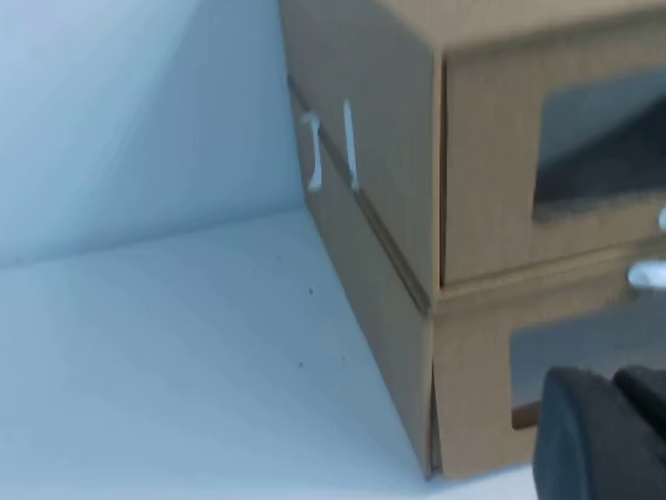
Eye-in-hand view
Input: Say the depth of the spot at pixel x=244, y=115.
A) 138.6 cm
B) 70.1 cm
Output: B
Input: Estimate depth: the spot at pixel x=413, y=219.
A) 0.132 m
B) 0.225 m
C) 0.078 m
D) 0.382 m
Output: D
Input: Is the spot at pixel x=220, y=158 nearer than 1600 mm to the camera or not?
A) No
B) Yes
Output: B
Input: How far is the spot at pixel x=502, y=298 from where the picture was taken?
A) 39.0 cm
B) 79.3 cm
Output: A
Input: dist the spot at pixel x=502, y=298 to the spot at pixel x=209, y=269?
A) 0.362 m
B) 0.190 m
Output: A
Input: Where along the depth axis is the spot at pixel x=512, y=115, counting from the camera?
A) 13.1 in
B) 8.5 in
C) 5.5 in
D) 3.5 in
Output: A
